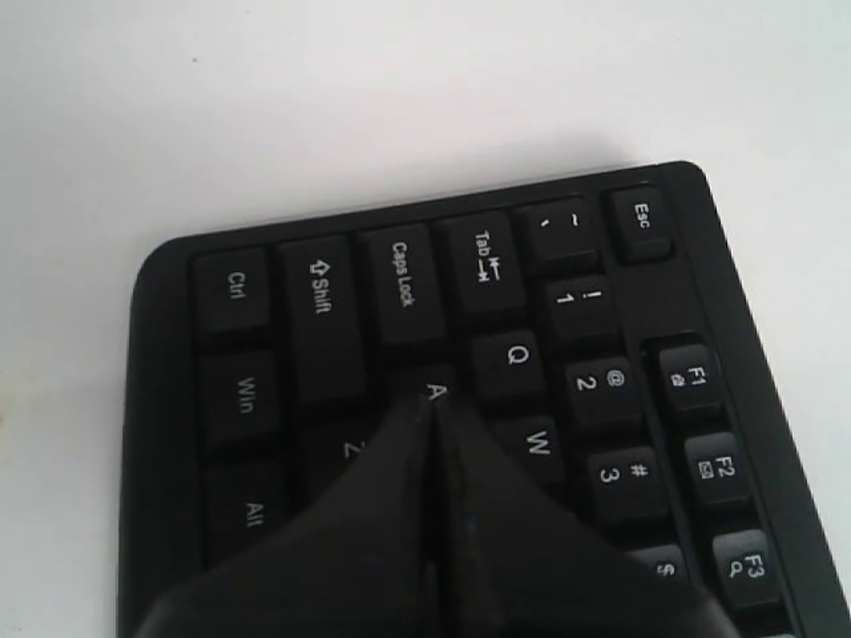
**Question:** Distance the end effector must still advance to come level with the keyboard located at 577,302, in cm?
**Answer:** 3.4 centimeters.

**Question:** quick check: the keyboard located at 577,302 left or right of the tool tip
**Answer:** Right.

